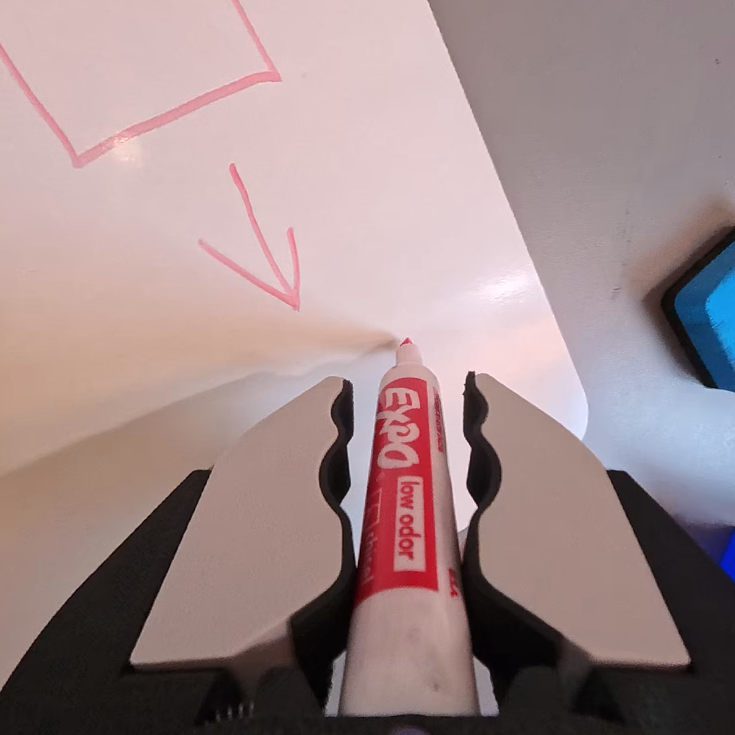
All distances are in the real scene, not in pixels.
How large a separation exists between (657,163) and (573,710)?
7.25 inches

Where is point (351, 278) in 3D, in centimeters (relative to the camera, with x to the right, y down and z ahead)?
(-0.4, -2.7, 16.1)

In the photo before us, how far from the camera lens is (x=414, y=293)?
0.165m

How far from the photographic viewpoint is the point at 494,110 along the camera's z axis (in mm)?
164

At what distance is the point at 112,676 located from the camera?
0.198 ft

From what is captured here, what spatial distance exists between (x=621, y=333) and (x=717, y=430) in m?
0.066

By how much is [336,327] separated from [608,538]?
0.108 m

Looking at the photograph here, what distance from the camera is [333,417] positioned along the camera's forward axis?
112mm

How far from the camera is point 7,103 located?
141 mm

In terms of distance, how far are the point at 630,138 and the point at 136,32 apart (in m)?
0.156

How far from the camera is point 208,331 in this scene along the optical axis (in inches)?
6.10

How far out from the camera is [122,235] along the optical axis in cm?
14.9

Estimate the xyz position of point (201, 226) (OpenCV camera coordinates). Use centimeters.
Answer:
(-4.7, -4.0, 15.2)

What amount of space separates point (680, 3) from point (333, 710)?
0.283 meters

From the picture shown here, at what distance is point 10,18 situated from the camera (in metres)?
0.140

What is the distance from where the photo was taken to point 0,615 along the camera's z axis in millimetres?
152

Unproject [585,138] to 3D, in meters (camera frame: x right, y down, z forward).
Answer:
(0.076, -0.077, 0.171)

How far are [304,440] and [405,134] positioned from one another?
107 mm
